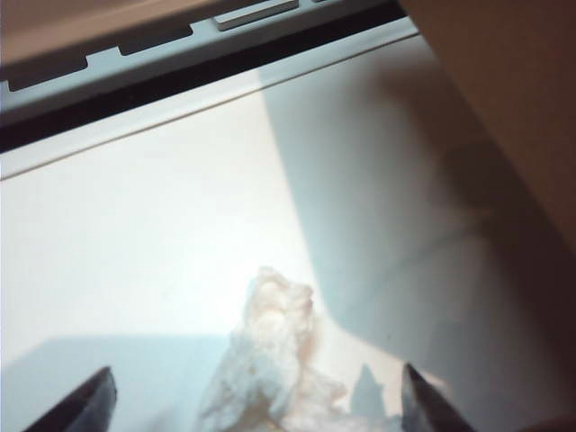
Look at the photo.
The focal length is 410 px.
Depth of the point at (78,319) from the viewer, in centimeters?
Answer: 13.7
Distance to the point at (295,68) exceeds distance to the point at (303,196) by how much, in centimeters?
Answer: 3.8
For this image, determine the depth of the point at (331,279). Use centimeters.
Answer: 14.2
